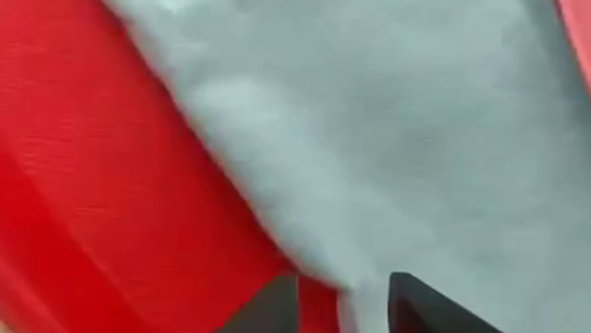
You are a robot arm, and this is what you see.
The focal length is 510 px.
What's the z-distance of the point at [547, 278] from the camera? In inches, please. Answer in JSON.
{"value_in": 6.7}
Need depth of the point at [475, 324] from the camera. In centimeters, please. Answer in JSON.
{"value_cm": 7.8}
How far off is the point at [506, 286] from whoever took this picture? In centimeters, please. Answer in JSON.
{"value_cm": 16.8}
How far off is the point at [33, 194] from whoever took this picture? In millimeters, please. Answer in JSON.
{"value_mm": 150}
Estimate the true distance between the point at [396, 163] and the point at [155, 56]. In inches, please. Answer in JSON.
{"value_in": 3.2}
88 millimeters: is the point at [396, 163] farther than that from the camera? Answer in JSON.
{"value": true}
